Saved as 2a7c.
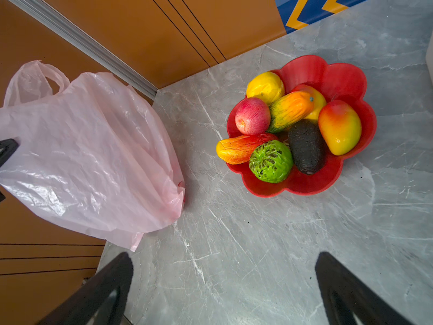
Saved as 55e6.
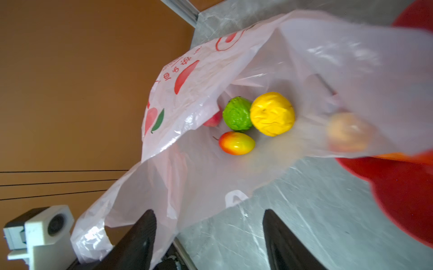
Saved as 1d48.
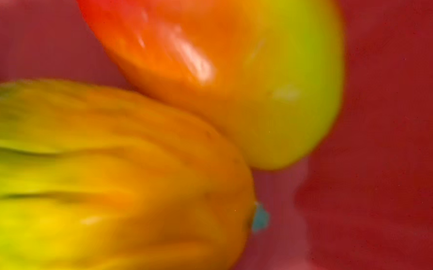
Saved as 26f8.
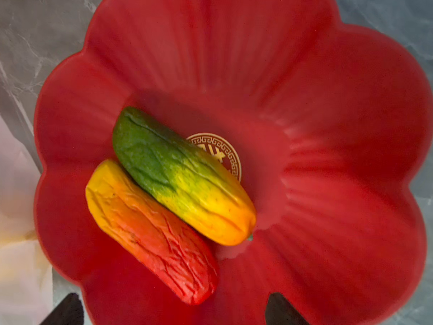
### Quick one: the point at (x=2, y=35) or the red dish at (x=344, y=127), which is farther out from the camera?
Seen from the camera, of the red dish at (x=344, y=127) and the point at (x=2, y=35) the further one is the point at (x=2, y=35).

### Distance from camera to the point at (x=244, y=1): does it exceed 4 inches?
Yes.

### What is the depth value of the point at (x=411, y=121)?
The camera sees the point at (x=411, y=121) at a depth of 5.7 inches.

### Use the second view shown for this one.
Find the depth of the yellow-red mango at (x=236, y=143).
The distance between the lens and the yellow-red mango at (x=236, y=143) is 12.0 inches.

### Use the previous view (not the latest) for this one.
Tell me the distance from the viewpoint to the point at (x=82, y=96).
From the lens, the point at (x=82, y=96) is about 3.0 inches away.

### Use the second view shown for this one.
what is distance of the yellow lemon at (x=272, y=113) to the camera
The yellow lemon at (x=272, y=113) is at a depth of 10.0 inches.

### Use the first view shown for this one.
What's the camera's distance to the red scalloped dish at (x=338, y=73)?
From the lens, the red scalloped dish at (x=338, y=73) is about 11.2 inches away.

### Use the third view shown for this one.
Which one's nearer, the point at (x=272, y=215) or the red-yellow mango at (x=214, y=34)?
When the point at (x=272, y=215) and the red-yellow mango at (x=214, y=34) are compared by distance to the camera, the closer is the red-yellow mango at (x=214, y=34).

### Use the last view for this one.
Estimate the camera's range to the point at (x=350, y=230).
The distance between the lens and the point at (x=350, y=230) is 6.3 inches.

